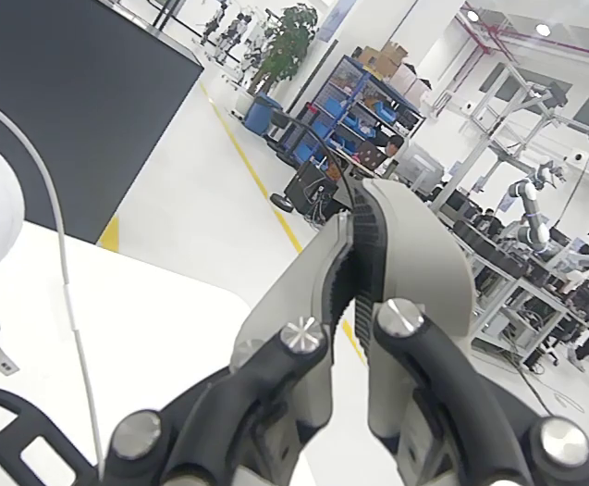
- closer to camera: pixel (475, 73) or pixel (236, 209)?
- Pixel (236, 209)
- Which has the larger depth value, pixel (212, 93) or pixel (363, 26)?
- Pixel (212, 93)
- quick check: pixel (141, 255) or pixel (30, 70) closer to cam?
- Pixel (30, 70)
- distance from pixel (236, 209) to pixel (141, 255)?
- 1.58m
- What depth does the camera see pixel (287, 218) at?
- 4.61m
